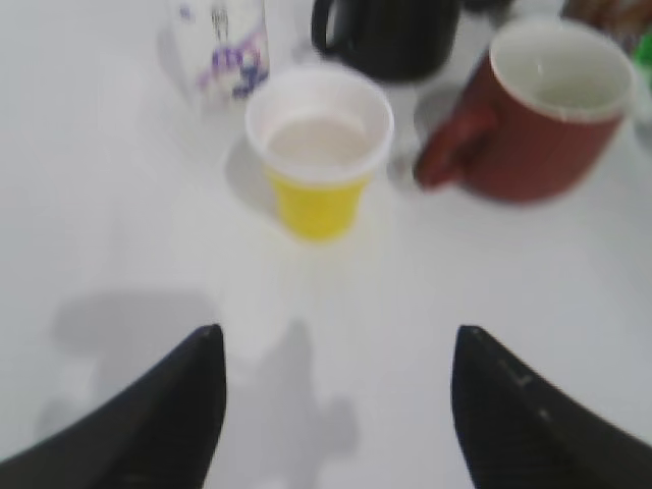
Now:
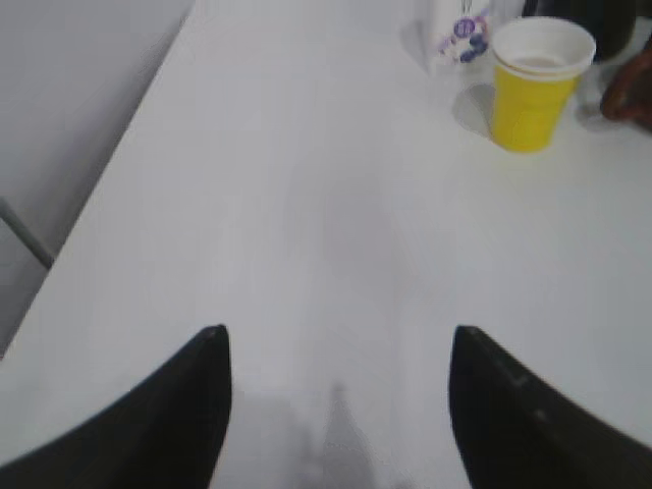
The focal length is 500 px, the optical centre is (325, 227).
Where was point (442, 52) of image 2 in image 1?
[204, 90]
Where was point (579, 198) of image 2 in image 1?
[393, 319]
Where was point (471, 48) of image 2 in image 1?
[243, 82]
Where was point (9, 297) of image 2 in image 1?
out of view
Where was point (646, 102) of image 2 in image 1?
[468, 164]
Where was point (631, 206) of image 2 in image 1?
[455, 325]
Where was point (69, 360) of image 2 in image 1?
out of view
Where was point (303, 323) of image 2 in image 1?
out of view
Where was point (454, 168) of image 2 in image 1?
[231, 285]
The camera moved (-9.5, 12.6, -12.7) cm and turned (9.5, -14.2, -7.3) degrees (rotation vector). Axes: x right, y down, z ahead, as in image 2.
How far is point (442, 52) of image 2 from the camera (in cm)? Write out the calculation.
Same point in image 1: (204, 90)
Lens distortion: small
With the camera's turn undone = (204, 90) rotated by (-9.5, 14.2, 7.3) degrees = (344, 173)
Shift in y = 173 − 52 = 121 px
Pixels from centre = 173 − 227 = -54 px
Depth = (focal length × move down − pixels from centre × move ahead) / shift = (500 × 12.6 − (-54) × (-12.7)) / 121 = (6300 − 685.8) / 121 = 5614.2 / 121 = 46.4 cm
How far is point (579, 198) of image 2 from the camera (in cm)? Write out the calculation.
Same point in image 1: (393, 319)
Lens distortion: small
With the camera's turn undone = (393, 319) rotated by (-9.5, 14.2, 7.3) degrees = (513, 435)
Shift in y = 435 − 198 = 237 px
Pixels from centre = 435 − 227 = 208 px
Depth = (focal length × move down − pixels from centre × move ahead) / shift = (500 × 12.6 − 208 × (-12.7)) / 237 = (6300 − (-2641.6)) / 237 = 8941.6 / 237 = 37.7 cm
